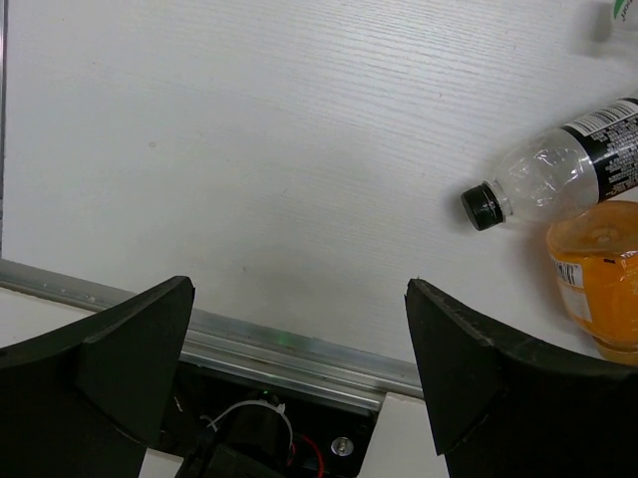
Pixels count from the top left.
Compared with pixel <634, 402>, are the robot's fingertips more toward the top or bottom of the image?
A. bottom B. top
B.
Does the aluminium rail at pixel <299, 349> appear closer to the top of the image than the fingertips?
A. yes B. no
B.
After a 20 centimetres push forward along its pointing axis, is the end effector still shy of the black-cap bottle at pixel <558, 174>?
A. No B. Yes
A.
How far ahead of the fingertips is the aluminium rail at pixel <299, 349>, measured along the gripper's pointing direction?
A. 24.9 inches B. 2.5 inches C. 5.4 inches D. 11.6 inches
B.
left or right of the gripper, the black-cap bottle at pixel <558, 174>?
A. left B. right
B.
